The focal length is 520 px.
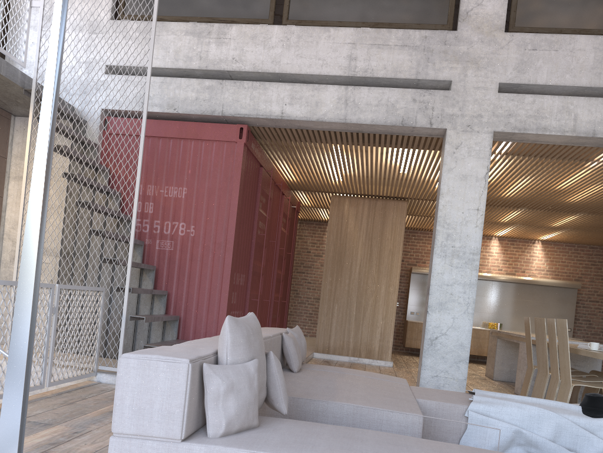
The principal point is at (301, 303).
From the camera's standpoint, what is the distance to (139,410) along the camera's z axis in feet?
7.35

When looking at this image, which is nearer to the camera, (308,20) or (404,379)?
(404,379)

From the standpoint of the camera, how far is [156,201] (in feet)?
21.7

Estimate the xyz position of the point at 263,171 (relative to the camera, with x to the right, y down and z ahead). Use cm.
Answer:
(-56, -194, 755)

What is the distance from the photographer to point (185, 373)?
2215mm

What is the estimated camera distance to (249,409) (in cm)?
245

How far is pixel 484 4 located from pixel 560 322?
3.73 m

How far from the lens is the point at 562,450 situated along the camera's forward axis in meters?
3.73

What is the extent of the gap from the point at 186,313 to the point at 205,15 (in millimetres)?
3762

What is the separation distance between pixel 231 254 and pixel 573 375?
440 centimetres

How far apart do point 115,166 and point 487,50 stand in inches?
187

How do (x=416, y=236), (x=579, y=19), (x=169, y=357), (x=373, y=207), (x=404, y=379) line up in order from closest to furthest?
(x=169, y=357) → (x=404, y=379) → (x=579, y=19) → (x=373, y=207) → (x=416, y=236)

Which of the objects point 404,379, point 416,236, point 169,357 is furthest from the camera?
point 416,236

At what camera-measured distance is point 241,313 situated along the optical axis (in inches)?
287

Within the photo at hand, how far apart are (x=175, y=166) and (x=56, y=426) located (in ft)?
12.7

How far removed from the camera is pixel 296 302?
14202mm

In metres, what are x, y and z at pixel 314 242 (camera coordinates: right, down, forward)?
(0.35, -1.70, 14.14)

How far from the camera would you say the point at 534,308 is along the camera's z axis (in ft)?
42.5

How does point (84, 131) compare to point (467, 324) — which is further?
point (84, 131)

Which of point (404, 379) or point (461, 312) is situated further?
point (461, 312)

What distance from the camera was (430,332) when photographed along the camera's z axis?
6017 millimetres

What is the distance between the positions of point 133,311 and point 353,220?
5.00 metres

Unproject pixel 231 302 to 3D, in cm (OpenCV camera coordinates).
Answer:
(-92, -2, 672)
